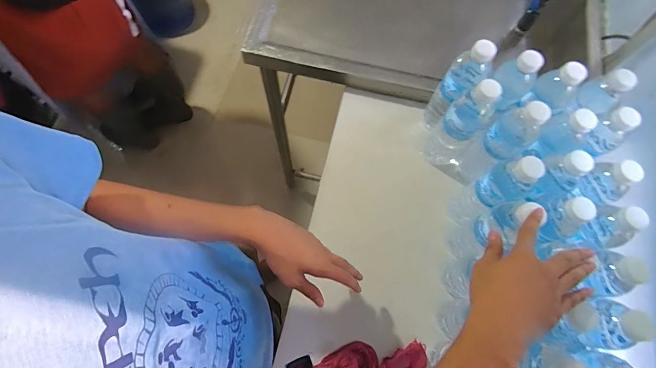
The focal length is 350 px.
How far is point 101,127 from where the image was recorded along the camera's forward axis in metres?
1.53

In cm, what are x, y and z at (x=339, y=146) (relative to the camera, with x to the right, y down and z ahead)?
(2.3, -7.4, 68.1)

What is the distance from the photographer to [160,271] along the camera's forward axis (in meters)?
0.31

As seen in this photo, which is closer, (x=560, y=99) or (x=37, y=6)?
(x=560, y=99)

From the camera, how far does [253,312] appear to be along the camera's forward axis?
460 millimetres

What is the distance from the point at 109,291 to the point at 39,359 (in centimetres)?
5.7

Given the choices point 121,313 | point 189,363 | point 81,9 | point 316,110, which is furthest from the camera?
point 316,110

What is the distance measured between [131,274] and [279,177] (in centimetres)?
140.5

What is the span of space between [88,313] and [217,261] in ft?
0.80

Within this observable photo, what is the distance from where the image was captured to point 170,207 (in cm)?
41.3

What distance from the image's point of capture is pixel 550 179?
50.6 centimetres

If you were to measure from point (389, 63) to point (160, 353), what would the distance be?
0.64m

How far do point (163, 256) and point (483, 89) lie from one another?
1.479 ft

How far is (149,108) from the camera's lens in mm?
1527

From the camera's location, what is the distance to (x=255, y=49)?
0.70 m

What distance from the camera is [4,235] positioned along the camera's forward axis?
0.19 m

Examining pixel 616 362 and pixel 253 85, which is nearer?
pixel 616 362

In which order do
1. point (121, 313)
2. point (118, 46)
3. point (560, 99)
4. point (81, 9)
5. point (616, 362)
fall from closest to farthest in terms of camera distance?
point (121, 313) → point (616, 362) → point (560, 99) → point (81, 9) → point (118, 46)

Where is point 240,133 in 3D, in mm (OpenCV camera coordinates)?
(-422, -245, 1690)

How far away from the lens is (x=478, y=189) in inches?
20.58

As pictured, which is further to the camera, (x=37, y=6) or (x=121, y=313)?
(x=37, y=6)

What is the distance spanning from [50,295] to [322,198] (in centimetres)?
48.4

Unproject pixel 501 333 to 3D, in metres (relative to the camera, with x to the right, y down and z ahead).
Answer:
(0.156, 0.134, 0.314)
